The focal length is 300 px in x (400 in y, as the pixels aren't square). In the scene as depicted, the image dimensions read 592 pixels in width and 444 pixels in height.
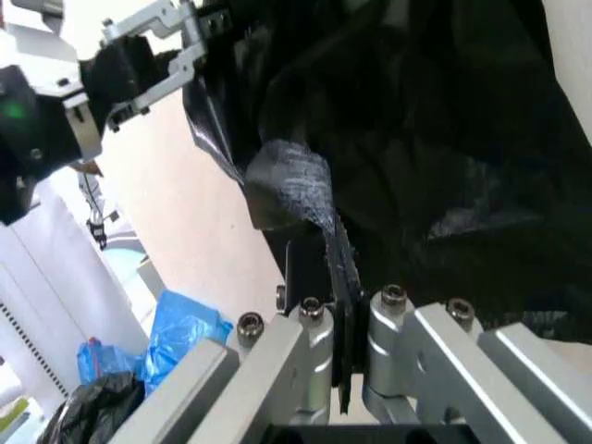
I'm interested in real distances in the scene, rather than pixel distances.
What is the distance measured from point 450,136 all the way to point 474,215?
0.215ft

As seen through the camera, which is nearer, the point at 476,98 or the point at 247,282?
the point at 476,98

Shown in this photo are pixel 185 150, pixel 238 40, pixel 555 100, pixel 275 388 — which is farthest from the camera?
pixel 185 150

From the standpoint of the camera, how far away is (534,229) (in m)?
0.27

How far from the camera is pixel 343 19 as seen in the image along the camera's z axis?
270mm

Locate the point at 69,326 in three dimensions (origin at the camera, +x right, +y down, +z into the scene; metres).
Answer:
(-0.775, 0.268, 1.039)

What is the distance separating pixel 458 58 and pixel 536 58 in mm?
53

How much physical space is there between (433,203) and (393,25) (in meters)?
0.14

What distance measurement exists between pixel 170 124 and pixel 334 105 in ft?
0.98

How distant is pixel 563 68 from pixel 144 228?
2.233 feet

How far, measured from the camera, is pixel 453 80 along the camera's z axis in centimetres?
25.3

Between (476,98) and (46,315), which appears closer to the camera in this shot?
(476,98)

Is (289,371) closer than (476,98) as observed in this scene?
Yes

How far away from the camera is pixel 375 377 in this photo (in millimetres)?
97

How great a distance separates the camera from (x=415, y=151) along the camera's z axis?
29.2 cm

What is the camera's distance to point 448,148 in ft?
0.91

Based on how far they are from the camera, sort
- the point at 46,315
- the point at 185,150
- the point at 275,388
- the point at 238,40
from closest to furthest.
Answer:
the point at 275,388, the point at 238,40, the point at 185,150, the point at 46,315

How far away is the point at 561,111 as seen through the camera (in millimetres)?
230

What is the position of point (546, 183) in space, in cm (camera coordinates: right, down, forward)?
(21.7, -2.6, 25.4)

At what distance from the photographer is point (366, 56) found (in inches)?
10.81

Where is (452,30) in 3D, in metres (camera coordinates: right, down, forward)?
(0.126, -0.115, 0.234)

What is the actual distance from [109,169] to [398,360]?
0.68 m

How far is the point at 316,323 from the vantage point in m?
0.09
